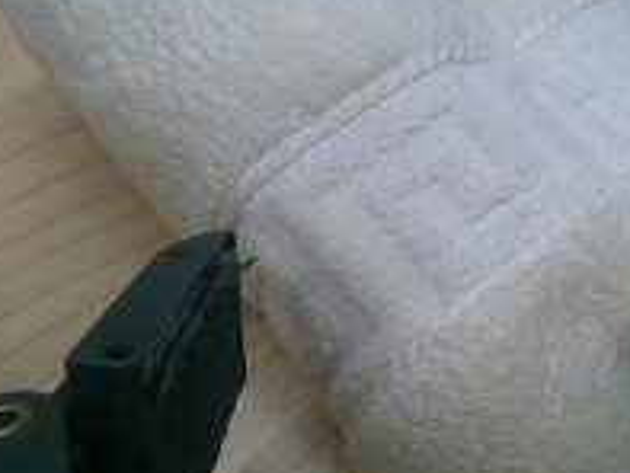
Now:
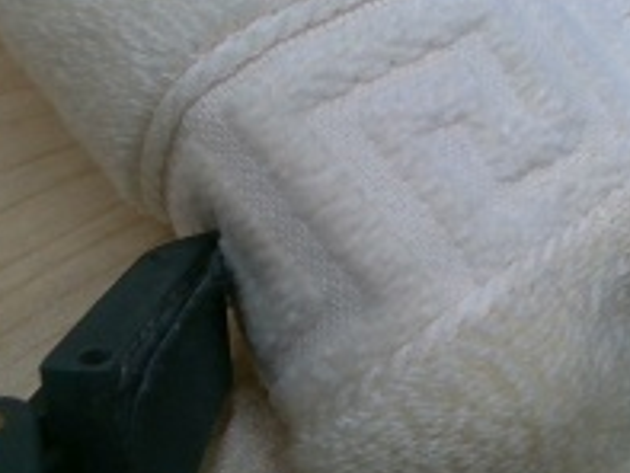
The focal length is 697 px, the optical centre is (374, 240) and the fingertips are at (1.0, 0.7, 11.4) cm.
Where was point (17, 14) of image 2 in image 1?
[129, 144]
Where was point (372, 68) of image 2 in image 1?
[367, 158]
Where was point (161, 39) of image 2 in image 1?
[224, 157]
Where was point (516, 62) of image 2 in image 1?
[479, 129]
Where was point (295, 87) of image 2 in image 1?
[313, 181]
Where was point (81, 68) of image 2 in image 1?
[173, 179]
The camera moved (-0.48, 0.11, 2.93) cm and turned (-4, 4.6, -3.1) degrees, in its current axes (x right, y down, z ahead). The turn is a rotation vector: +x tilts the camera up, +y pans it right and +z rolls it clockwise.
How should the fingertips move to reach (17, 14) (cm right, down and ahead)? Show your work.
Match in image 1: (129, 144)
Lens distortion: small
Corrected for the turn = (129, 144) rotated by (4, -4.6, 3.1) degrees = (68, 75)
Disparity in y = 75 - 14 = 61 px
Pixels from centre = 75 - 240 = -165 px
Depth = (focal length * move down - pixels from centre * move ahead) / disparity = (697 * 0.11 - (-165) * 2.93) / 61 = (76.67 - (-483.45)) / 61 = 560.12 / 61 = 9.2 cm
Right of the camera = (x - centre x) * depth / focal length = (17 - 374) * 9.2 / 697 = -4.7 cm
Down from the camera = (y - centre y) * depth / focal length = (14 - 240) * 9.2 / 697 = -3.0 cm
Offset = (right, down, depth) - fingertips = (-4.7, -3.0, 9.2) - (1.0, 0.7, 11.4) = (-5.7, -3.7, -2.2) cm
Between the fingers? no
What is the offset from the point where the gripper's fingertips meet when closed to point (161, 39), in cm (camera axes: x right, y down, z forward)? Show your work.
Match in image 1: (224, 157)
Lens distortion: small
Corrected for the turn = (224, 157) rotated by (4, -4.6, 3.1) degrees = (168, 95)
Disparity in y = 95 - 39 = 56 px
Pixels from centre = 95 - 240 = -145 px
Depth = (focal length * move down - pixels from centre * move ahead) / disparity = (697 * 0.11 - (-145) * 2.93) / 56 = (76.67 - (-424.85)) / 56 = 501.52 / 56 = 9.0 cm
Right of the camera = (x - centre x) * depth / focal length = (161 - 374) * 9.0 / 697 = -2.8 cm
Down from the camera = (y - centre y) * depth / focal length = (39 - 240) * 9.0 / 697 = -2.6 cm
Offset = (right, down, depth) - fingertips = (-2.8, -2.6, 9.0) - (1.0, 0.7, 11.4) = (-3.8, -3.3, -2.4) cm
Between the fingers? no
